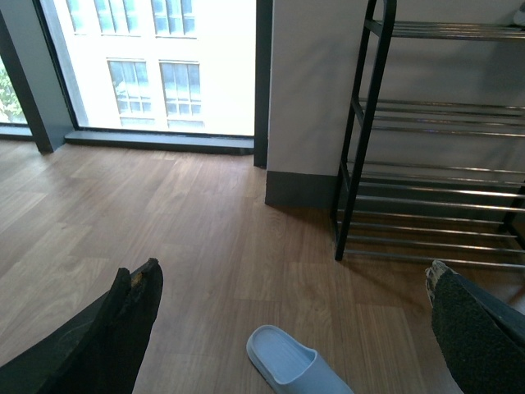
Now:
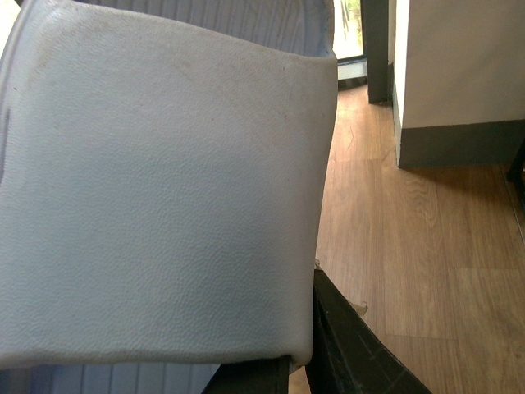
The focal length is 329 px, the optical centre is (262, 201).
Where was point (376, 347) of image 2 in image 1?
on the gripper
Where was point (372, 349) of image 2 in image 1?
on the gripper
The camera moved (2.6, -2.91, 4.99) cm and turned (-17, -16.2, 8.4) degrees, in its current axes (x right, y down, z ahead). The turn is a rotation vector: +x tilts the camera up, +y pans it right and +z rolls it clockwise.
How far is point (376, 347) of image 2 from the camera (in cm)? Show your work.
In image 1: it moves with the camera, so can't triangulate
Depth by eye ≈ 6.5 cm
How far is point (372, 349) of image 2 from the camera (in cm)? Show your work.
In image 1: it moves with the camera, so can't triangulate
Depth by eye ≈ 6.4 cm
